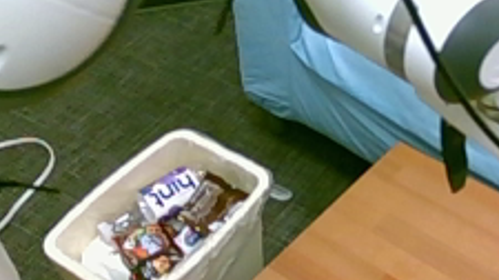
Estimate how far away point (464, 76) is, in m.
0.582
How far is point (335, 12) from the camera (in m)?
0.626
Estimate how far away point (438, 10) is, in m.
0.570
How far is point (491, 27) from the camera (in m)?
0.566
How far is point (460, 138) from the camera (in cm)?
82.1
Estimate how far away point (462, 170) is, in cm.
85.4
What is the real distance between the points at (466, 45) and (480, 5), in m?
0.027
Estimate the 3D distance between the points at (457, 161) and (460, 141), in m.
0.028
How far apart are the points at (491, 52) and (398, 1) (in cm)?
7.3
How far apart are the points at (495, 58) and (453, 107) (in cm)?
20.7
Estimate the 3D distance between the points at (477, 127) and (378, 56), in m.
0.186
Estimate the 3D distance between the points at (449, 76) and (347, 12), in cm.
9.3
